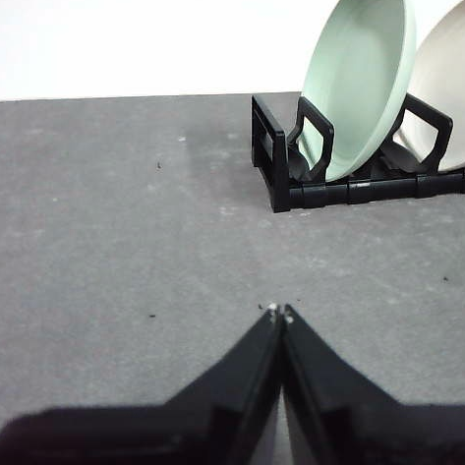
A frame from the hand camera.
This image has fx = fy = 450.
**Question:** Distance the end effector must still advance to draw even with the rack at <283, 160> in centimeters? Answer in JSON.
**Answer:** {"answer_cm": 28.0}

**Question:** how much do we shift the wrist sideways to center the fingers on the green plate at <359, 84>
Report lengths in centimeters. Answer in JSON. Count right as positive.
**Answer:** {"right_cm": 8.0}

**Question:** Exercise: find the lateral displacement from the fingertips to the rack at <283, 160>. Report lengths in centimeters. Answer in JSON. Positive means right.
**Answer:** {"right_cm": 0.3}

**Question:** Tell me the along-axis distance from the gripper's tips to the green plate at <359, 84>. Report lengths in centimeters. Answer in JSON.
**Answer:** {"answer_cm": 36.2}

